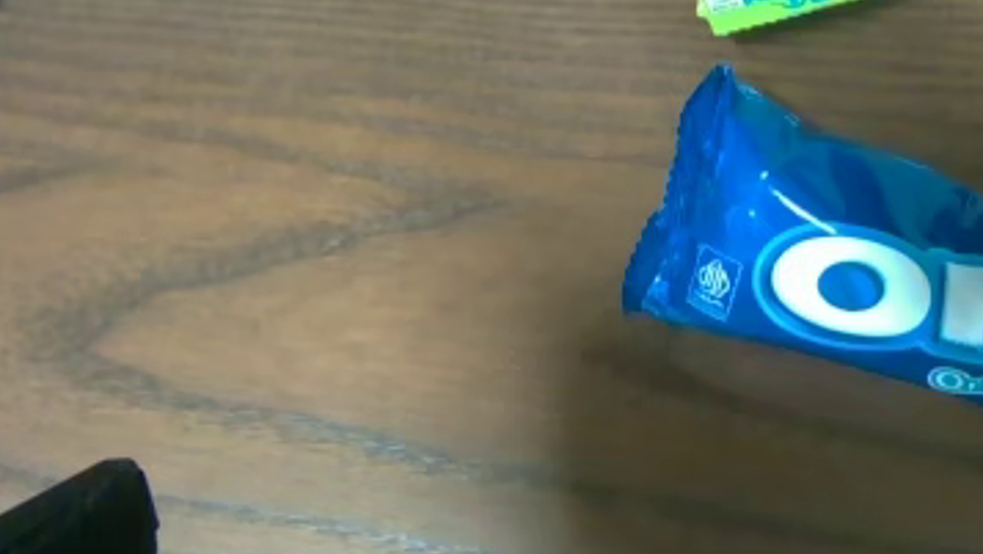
Q1. Would the blue Oreo packet at (821,249) appear on the right or left if this photo were shown mirrored?
(a) right
(b) left
A1. b

Q2. In a left-to-right mirrored copy of this picture, which half holds the blue Oreo packet at (821,249): left or right?
(a) left
(b) right
A2. a

